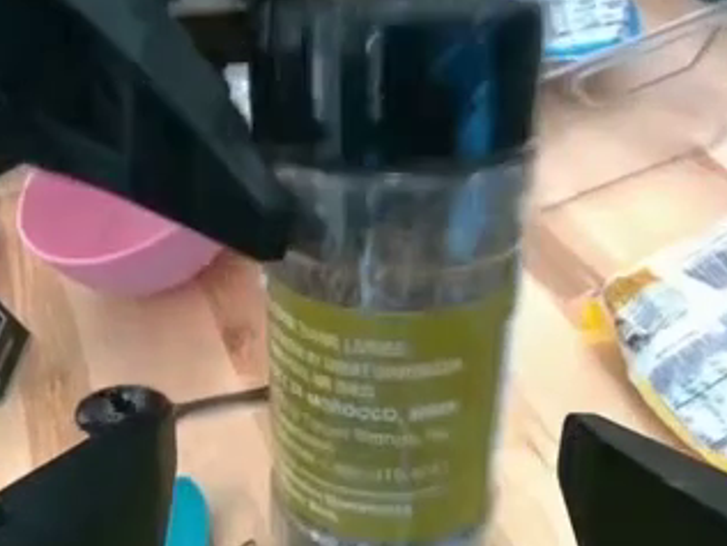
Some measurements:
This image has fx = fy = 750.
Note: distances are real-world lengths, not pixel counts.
* **Euclidean distance the point at (97, 337) to the point at (594, 217):** 31.9 cm
* **3D dist the point at (670, 351) to the point at (127, 173):** 27.9 cm
* **the point at (594, 217) range from camera:** 45.0 cm
* **lens-to-point at (626, 178) distance:** 46.3 cm
* **camera range to the point at (97, 337):** 47.7 cm
* **distance camera to the point at (127, 173):** 13.0 cm
* **direct distance the point at (74, 316)–the point at (626, 178):** 36.5 cm
* **measured depth of the point at (670, 351):** 34.0 cm
